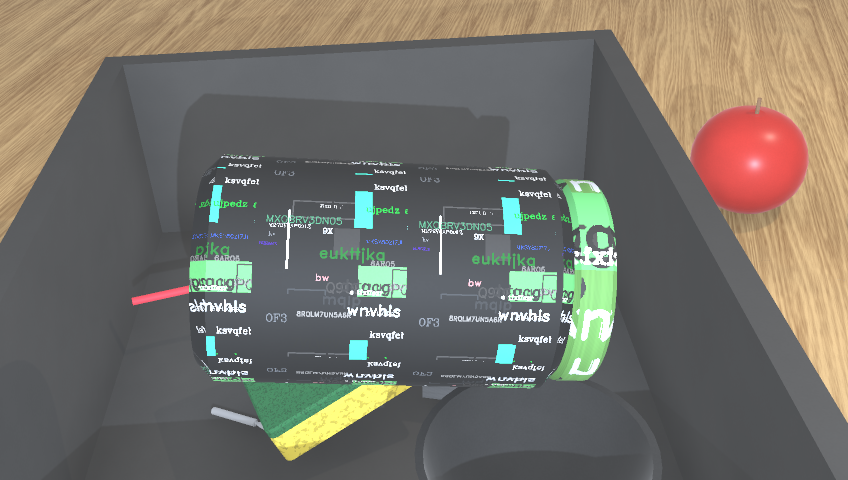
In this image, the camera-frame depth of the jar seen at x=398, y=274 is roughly 0.301 m.
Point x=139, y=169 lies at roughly 0.551 m from the camera.
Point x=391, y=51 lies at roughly 0.535 m from the camera.
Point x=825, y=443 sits 0.277 m from the camera.
